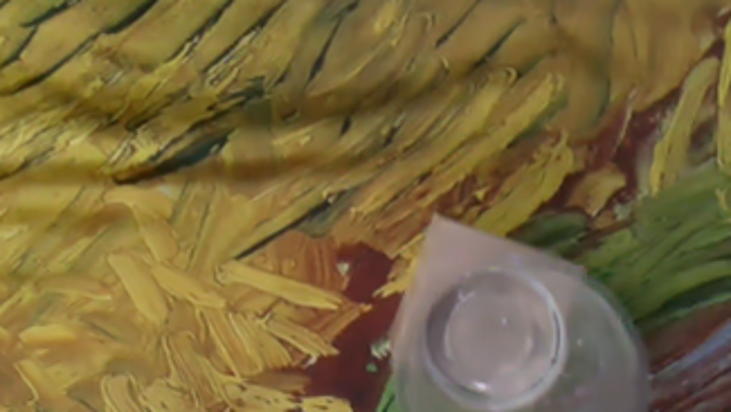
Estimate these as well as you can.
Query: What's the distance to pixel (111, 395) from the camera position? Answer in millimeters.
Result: About 463 mm
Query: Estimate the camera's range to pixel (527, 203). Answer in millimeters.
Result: About 458 mm
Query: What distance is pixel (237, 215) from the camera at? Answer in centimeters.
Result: About 45.9 cm
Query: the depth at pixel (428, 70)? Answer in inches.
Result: About 17.9 in
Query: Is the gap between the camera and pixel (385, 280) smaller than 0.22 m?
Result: No
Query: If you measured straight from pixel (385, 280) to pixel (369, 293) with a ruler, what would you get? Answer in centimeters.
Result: About 0.9 cm
